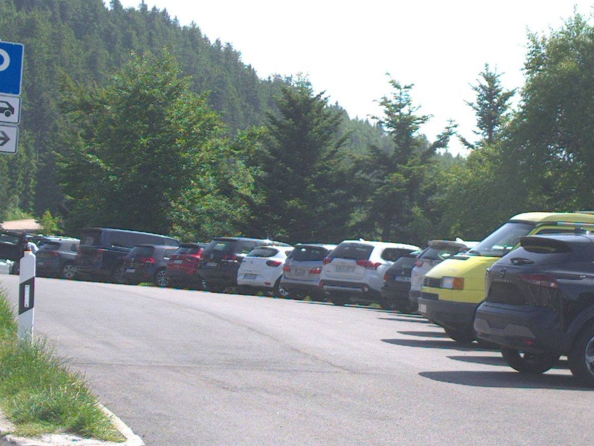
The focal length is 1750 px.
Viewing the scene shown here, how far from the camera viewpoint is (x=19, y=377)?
1371 centimetres

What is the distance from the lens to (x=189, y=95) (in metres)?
72.6

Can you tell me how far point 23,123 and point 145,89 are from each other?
5183 cm

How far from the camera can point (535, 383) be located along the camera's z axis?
1847 centimetres

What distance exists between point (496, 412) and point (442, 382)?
2854 mm

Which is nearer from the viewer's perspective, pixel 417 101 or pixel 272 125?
pixel 417 101

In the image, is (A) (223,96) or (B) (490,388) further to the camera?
(A) (223,96)

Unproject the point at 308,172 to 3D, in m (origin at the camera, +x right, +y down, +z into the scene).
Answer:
(0.40, -1.86, 65.00)

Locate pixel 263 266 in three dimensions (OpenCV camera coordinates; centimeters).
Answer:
(-96, 124, 5042)

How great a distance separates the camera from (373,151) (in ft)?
213

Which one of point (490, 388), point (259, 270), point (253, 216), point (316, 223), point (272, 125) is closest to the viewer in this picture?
point (490, 388)

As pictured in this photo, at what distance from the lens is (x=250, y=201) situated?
67.1 metres

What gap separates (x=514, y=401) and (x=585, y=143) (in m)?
30.8

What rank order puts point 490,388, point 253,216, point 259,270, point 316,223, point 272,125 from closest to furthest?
1. point 490,388
2. point 259,270
3. point 316,223
4. point 253,216
5. point 272,125

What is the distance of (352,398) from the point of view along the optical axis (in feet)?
51.8

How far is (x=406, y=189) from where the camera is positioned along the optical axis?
62.1 meters

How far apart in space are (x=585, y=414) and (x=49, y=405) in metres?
5.62

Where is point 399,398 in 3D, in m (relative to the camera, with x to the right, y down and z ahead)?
(0.92, 1.58, 15.94)

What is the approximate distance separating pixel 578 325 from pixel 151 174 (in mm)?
52356

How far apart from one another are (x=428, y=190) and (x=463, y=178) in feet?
32.2

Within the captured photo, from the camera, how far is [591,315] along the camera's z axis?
59.0 ft

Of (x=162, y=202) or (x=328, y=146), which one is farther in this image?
(x=162, y=202)

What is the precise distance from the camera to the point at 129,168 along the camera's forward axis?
71.8 metres
